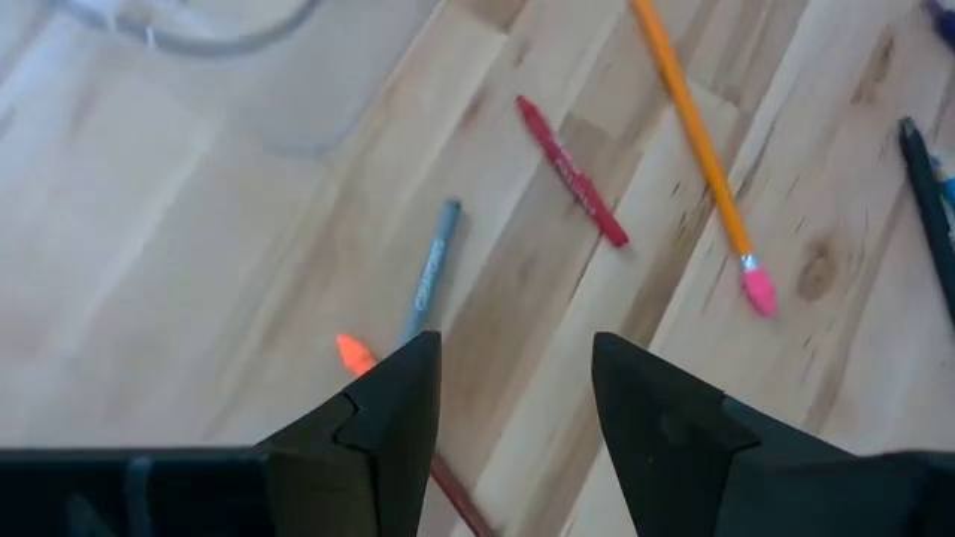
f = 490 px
Is the grey crayon at 430,275 left or right of the gripper, and by how much in cm? Roughly is fine.
Left: 3 cm
If the gripper moves 7 cm in the direction it points, is it still short of the grey crayon at 430,275, or not? Answer yes or no.
Yes
